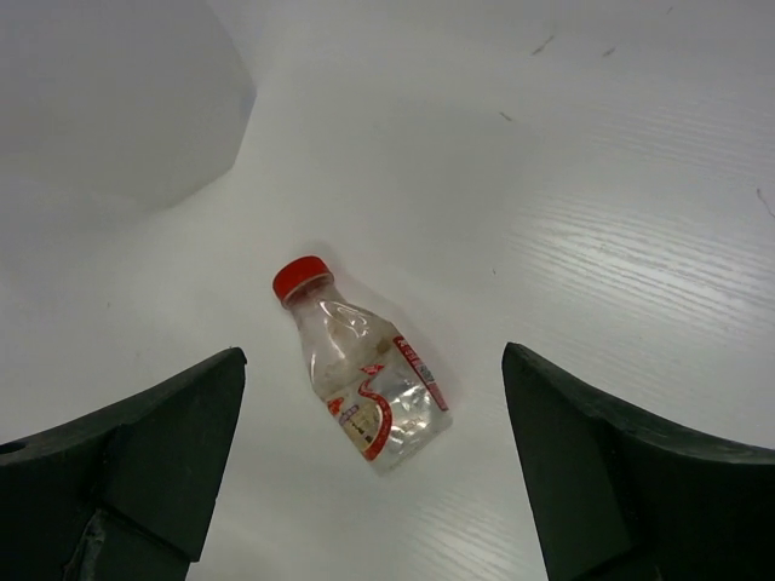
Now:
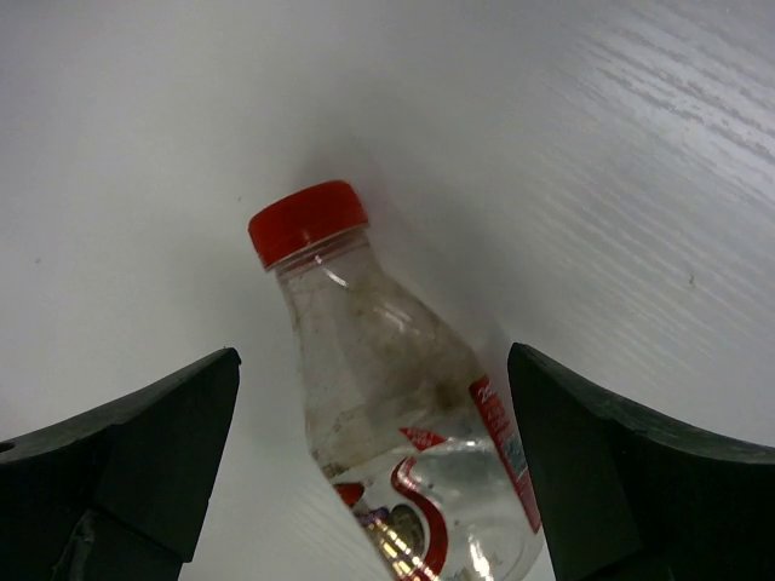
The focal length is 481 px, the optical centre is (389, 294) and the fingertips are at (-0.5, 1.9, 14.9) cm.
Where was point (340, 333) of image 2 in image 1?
[323, 329]
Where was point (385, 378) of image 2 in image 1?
[349, 345]
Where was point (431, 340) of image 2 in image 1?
[371, 324]
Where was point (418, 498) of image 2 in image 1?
[373, 396]
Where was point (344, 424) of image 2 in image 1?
[329, 371]
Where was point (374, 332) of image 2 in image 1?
[340, 324]
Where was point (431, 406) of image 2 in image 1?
[375, 354]
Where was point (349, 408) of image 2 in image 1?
[331, 363]
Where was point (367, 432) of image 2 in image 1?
[342, 373]
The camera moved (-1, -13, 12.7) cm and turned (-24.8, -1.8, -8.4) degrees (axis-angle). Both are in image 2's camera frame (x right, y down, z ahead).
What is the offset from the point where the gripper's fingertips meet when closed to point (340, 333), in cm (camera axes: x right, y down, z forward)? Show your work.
Match in image 1: (323, 329)
Lens distortion: small
With the camera's turn undone = (323, 329) rotated by (24.8, 1.8, 8.4) degrees = (346, 104)
Shift in y = 104 - 333 = -229 px
Pixels from centre = 104 - 294 = -190 px
Depth = (focal length * move down - pixels from centre * move ahead) / shift = (481 * (-13) - (-190) * 12.7) / (-229) = (-6253 - (-2413)) / (-229) = -3840 / (-229) = 16.8 cm
Right of the camera = (x - centre x) * depth / focal length = (340 - 389) * 16.8 / 481 = -1.7 cm
Down from the camera = (y - centre y) * depth / focal length = (333 - 294) * 16.8 / 481 = 1.4 cm
Offset = (right, down, depth) - fingertips = (-1.7, 1.4, 16.8) - (-0.5, 1.9, 14.9) = (-1.2, -0.5, 1.9) cm
If I closed now, would that point be between the fingertips? no
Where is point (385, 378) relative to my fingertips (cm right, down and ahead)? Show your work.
Match in image 1: (349, 345)
Lens distortion: small
With the camera's turn undone = (349, 345) rotated by (24.8, 1.8, 8.4) degrees = (371, 126)
Shift in y = 126 - 378 = -252 px
Pixels from centre = 126 - 294 = -168 px
Depth = (focal length * move down - pixels from centre * move ahead) / shift = (481 * (-13) - (-168) * 12.7) / (-252) = (-6253 - (-2133.6)) / (-252) = -4119.4 / (-252) = 16.3 cm
Right of the camera = (x - centre x) * depth / focal length = (385 - 389) * 16.3 / 481 = -0.1 cm
Down from the camera = (y - centre y) * depth / focal length = (378 - 294) * 16.3 / 481 = 2.8 cm
Offset = (right, down, depth) - fingertips = (-0.1, 2.8, 16.3) - (-0.5, 1.9, 14.9) = (0.4, 0.9, 1.4) cm
If I closed now, would that point be between the fingertips? maybe
